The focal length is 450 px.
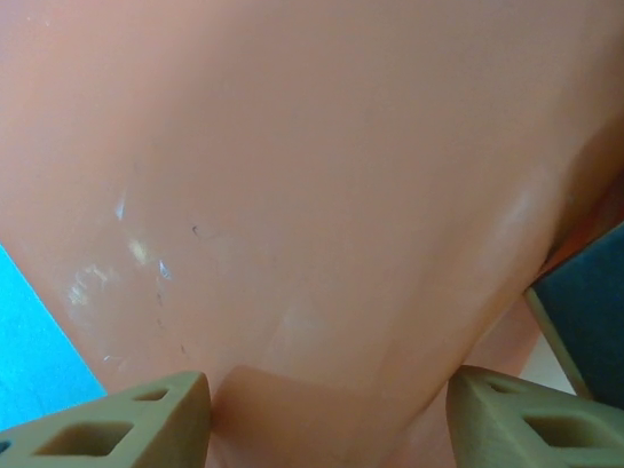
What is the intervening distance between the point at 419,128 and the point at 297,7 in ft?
0.139

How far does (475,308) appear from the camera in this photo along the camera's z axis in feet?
0.279

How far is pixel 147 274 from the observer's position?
0.118m

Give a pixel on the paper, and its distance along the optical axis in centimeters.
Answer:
(328, 159), 9.7 centimeters

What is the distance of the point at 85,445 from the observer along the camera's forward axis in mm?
74

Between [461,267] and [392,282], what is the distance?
0.014 m

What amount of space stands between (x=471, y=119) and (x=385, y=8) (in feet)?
0.102

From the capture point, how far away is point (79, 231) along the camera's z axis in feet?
0.429

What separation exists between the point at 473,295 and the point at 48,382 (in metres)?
0.228

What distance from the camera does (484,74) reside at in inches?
3.35

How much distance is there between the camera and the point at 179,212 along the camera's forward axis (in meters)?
0.114

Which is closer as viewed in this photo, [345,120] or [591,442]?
[591,442]

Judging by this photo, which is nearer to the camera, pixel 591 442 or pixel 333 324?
pixel 591 442

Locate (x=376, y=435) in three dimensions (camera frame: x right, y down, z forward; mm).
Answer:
(13, 41, 91)

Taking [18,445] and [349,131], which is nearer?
[18,445]

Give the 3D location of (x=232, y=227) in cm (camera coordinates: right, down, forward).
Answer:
(-1.9, -0.2, 10.7)

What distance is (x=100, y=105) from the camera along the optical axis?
0.378 ft

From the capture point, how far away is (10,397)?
9.53 inches
